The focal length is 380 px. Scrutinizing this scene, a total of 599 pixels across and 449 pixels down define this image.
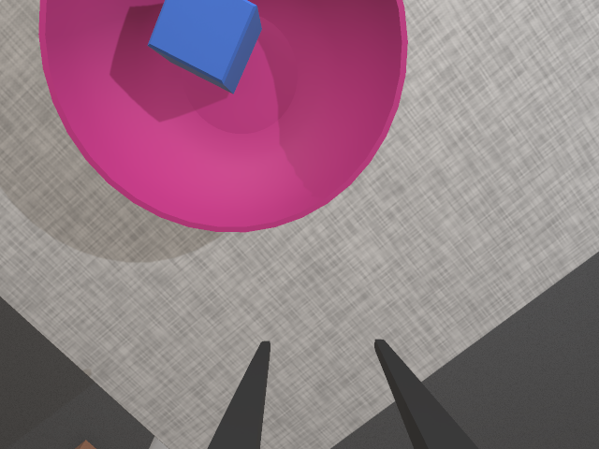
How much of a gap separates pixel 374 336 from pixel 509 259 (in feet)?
0.368

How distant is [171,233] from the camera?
258 mm

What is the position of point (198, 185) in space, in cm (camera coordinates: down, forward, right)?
(-2.3, 22.7, -6.1)

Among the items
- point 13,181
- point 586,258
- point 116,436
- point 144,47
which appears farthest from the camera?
point 116,436

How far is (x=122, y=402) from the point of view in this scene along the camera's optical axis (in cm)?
28.4

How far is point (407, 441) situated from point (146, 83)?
1.556 m

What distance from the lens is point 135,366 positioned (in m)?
0.278

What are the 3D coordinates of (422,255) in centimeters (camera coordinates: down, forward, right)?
(2.2, 26.8, 8.8)

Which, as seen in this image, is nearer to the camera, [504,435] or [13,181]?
[13,181]

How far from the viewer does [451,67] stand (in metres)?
0.242

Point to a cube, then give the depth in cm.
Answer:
[208, 37], 18.9 cm

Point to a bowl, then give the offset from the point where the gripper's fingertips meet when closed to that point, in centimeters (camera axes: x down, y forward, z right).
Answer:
[216, 137], offset (-10.0, 10.5, -6.2)

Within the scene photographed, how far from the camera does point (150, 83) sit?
0.229 m

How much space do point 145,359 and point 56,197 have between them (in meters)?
0.130

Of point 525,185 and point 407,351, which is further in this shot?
point 407,351

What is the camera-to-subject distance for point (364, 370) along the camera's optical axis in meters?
0.286

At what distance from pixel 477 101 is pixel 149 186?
213 millimetres

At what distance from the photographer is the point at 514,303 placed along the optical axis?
279 mm

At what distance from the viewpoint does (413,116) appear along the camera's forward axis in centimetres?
24.8
